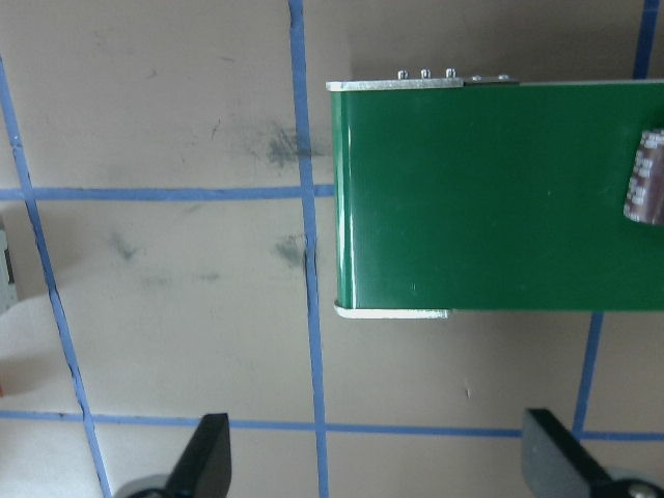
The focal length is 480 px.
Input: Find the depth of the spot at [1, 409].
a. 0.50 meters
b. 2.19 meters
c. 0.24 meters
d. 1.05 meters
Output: a
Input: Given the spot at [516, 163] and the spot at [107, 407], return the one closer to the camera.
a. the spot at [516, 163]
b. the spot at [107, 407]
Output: a
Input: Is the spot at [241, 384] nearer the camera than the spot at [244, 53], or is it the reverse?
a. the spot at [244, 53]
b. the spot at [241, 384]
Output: a
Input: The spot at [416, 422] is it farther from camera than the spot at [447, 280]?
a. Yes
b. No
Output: a
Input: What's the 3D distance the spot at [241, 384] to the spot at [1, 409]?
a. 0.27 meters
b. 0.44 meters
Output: a
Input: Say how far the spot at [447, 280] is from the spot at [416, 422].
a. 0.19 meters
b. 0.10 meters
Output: a
